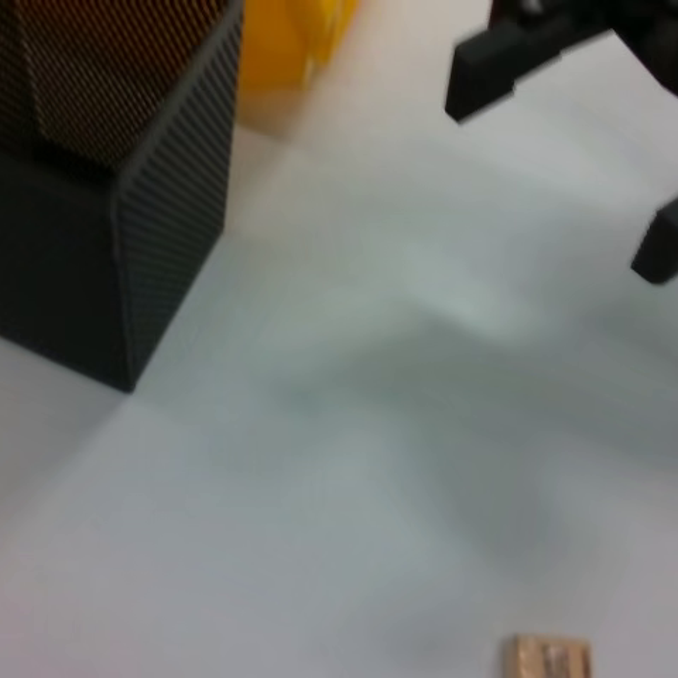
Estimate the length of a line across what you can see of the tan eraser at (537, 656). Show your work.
Physical size ≈ 2.5 cm
Opposite edges: (502, 656), (591, 656)
Size in pixels = 591 - 502 = 89 px
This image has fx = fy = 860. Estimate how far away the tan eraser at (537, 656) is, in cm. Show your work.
Depth = focal length × physical size / size in pixels = 860 × 2.5 / 89 = 24.2 cm
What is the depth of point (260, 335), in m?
0.290
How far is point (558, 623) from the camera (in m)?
0.258
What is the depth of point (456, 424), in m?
0.282
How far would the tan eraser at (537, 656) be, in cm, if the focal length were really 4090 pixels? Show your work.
Depth = focal length × physical size / size in pixels = 4090 × 2.5 / 89 = 114.9 cm
